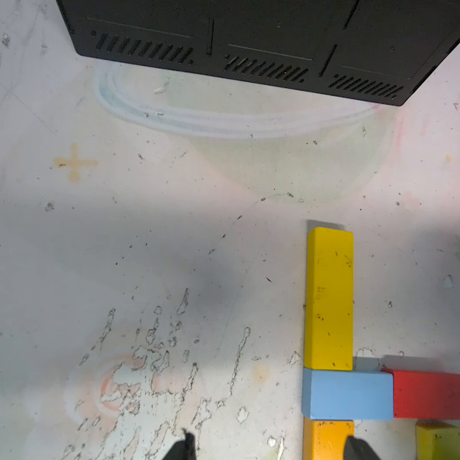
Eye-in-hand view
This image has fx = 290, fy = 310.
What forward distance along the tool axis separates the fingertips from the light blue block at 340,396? around 2.8 in
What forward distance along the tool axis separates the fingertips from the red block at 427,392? around 3.3 in
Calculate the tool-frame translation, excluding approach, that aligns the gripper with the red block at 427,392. 4.3 in right / 3.0 in down
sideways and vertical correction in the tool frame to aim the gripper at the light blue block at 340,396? 1.8 in right / 2.5 in down
